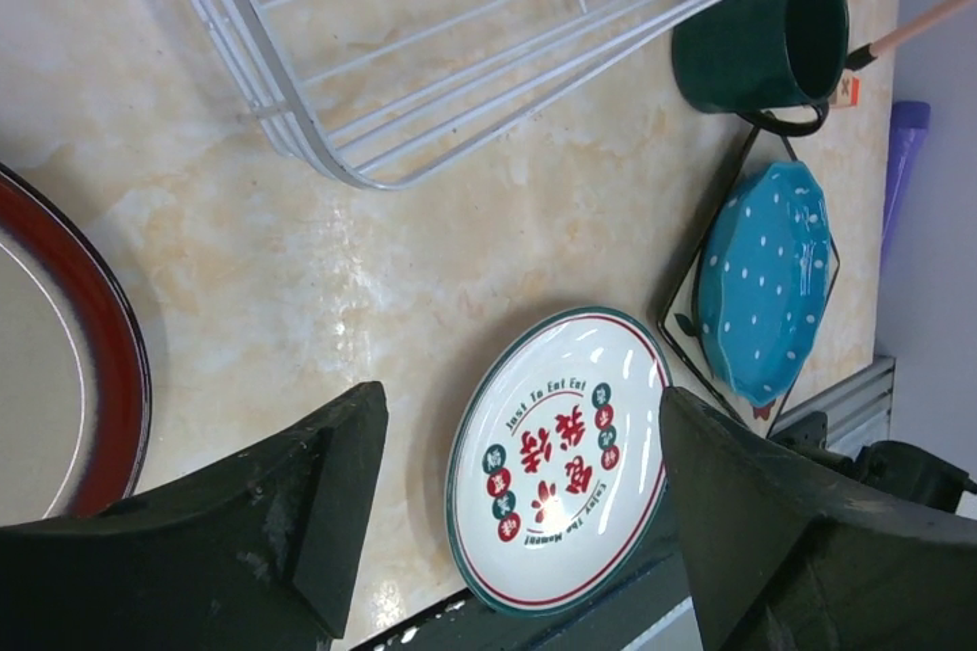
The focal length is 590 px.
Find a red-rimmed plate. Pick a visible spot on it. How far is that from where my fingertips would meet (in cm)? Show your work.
Where the fingertips would meet: pixel (518, 402), depth ≈ 14.9 cm
Red-rimmed plate: pixel (554, 487), depth ≈ 38.7 cm
Ahead = object depth − fingertip depth = 38.7 − 14.9 = 23.8 cm
Right of the fingertips ≈ 2.4 cm
Down from the fingertips ≈ 8.8 cm
Total distance = √(ahead² + right² + down²) = √(23.8² + 2.4² + 8.8²) = 25.5 cm
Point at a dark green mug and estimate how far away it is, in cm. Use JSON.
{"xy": [759, 48], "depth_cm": 35.7}
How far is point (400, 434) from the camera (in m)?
0.315
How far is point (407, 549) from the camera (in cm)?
32.7
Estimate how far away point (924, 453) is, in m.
0.482
